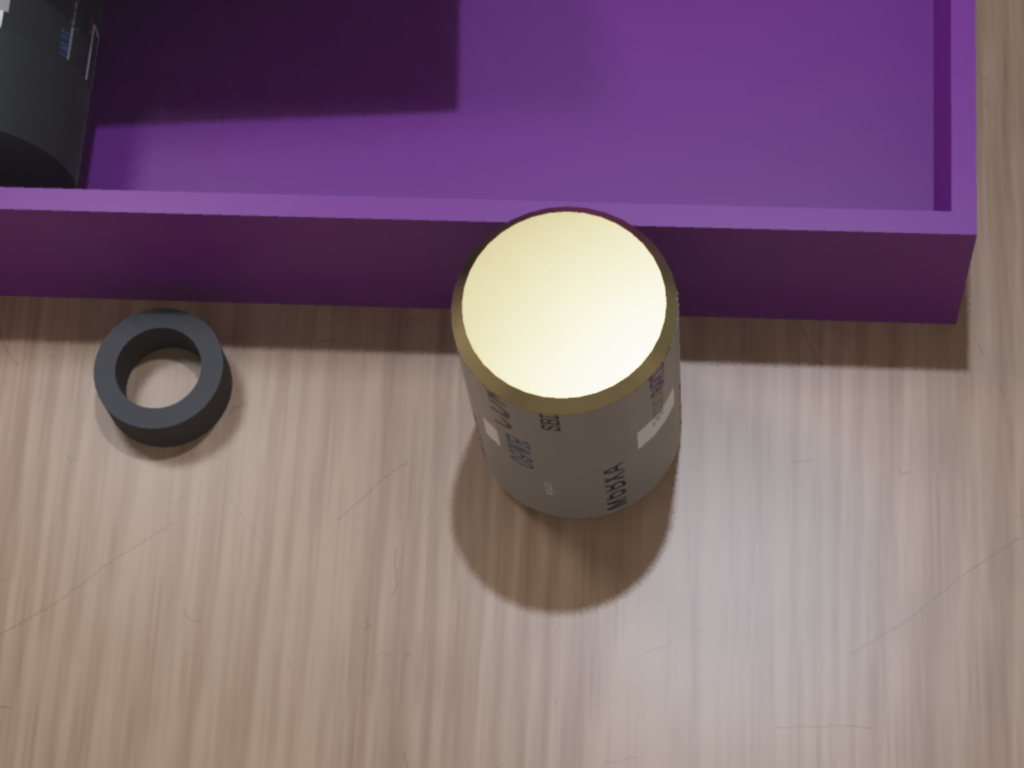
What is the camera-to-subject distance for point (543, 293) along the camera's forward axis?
78.5cm

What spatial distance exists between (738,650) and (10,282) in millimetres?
305

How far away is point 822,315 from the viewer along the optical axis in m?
0.890

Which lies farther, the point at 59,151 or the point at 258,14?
the point at 258,14

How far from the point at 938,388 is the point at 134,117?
1.072ft

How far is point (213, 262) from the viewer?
882 millimetres

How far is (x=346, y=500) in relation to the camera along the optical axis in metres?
0.880

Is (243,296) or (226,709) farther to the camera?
(243,296)

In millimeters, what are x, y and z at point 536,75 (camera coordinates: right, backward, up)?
(9, -939, 120)

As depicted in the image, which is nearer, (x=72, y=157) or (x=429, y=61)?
(x=72, y=157)

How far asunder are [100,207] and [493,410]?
165 mm

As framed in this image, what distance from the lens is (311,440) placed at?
2.921 ft

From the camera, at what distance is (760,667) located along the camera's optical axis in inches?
33.27

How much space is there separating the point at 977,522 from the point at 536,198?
20.5cm

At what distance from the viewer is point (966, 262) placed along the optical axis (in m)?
0.840

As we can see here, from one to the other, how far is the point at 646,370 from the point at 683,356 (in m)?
0.120

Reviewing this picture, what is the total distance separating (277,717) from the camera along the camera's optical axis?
2.792 ft

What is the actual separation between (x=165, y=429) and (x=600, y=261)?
18.7cm

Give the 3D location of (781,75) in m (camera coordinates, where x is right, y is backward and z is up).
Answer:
(0.104, -0.931, 0.119)

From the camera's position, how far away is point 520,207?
83.7 cm

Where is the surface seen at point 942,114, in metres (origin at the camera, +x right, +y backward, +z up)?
(0.156, -0.876, 0.098)
